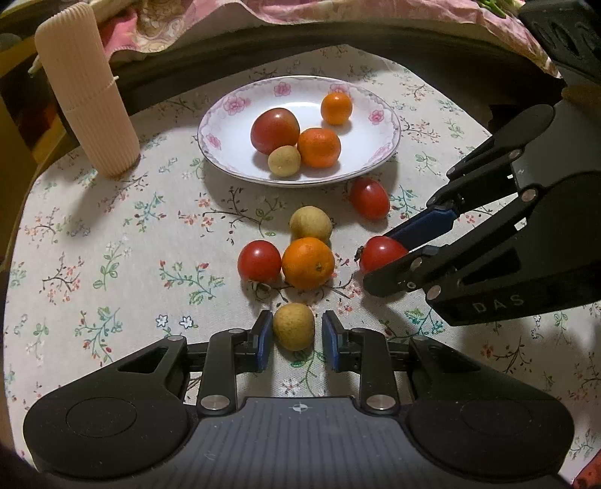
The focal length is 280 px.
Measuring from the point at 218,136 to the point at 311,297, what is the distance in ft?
0.55

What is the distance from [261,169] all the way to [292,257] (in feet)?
0.33

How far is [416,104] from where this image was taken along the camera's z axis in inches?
11.74

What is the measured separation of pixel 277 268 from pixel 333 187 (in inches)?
3.68

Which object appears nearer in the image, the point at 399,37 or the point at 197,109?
the point at 197,109

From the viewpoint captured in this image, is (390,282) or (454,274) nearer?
(454,274)

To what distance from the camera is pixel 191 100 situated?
0.949 feet

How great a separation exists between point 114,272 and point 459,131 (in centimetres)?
37.9

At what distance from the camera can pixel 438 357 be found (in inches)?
3.01

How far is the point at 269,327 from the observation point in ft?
0.44

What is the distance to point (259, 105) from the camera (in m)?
0.27

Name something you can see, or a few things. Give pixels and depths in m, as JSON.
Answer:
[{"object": "white floral plate", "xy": [225, 113], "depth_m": 0.250}, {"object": "small yellow fruit", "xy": [293, 327], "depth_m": 0.144}, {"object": "red tomato", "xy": [381, 252], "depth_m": 0.158}, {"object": "ribbed beige cylinder", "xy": [86, 90], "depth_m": 0.155}]

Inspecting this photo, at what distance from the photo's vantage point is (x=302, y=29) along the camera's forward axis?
11.18 inches

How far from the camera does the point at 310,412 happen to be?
5.4cm

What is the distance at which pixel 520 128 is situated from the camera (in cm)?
10.5

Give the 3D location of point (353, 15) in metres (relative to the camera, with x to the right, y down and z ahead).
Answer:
(0.072, -0.314, 0.267)

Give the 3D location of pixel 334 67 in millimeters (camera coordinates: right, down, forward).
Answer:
(49, -256, 324)

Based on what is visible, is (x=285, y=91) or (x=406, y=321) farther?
(x=285, y=91)
